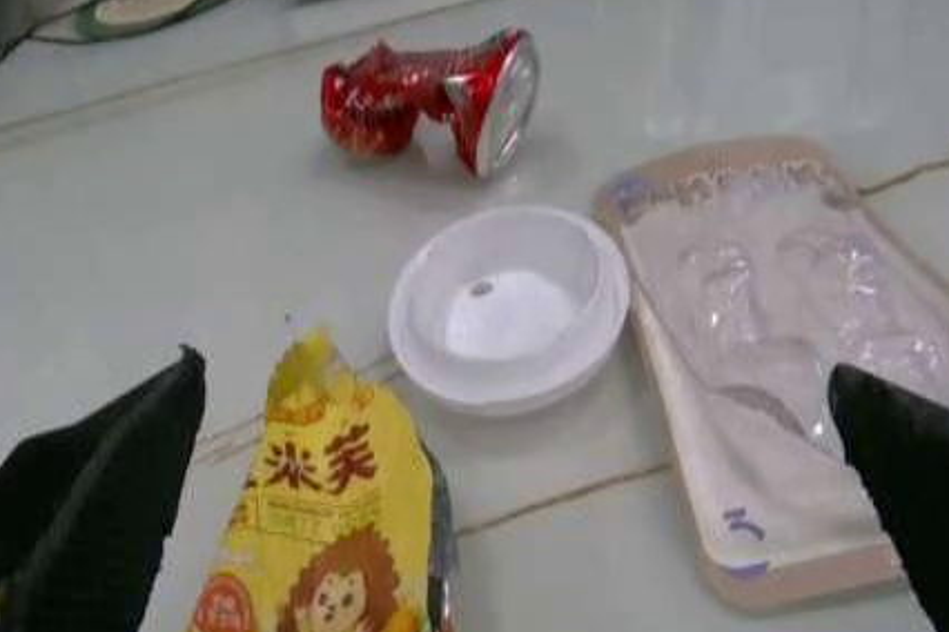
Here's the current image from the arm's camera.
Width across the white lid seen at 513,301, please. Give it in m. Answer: 0.092 metres, roughly.
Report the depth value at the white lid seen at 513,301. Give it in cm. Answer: I'd say 30.8 centimetres.
